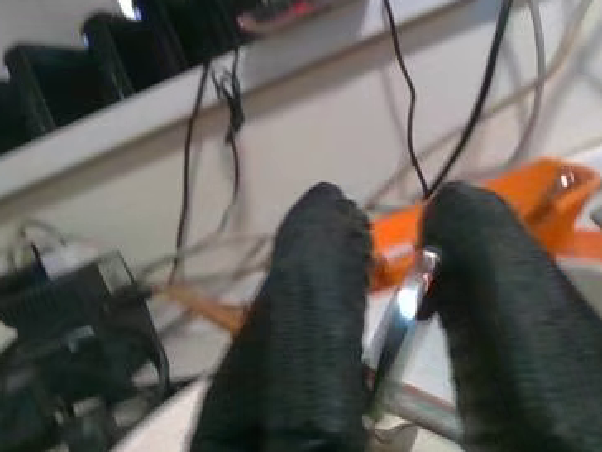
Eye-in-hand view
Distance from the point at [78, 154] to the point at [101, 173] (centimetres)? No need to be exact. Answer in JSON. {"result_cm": 3}
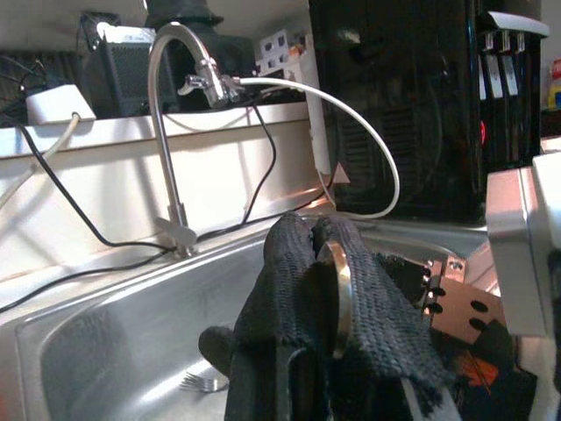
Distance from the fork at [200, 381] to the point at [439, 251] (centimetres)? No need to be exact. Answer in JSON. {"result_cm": 41}
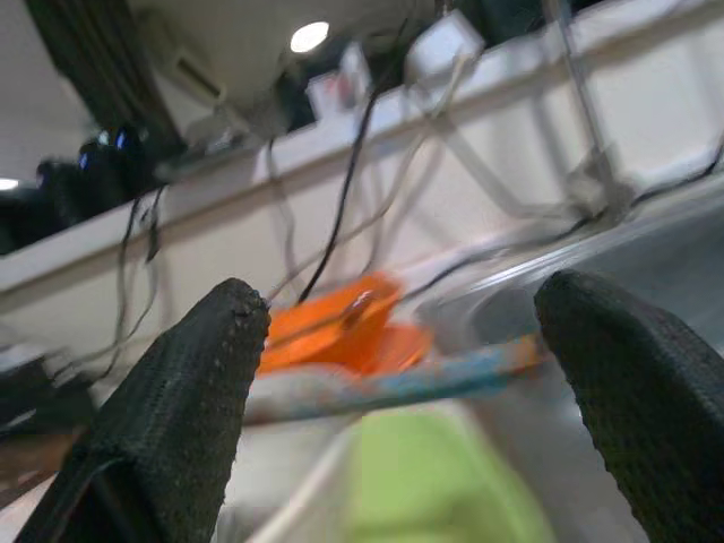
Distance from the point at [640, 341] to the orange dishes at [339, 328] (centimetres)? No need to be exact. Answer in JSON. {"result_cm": 26}
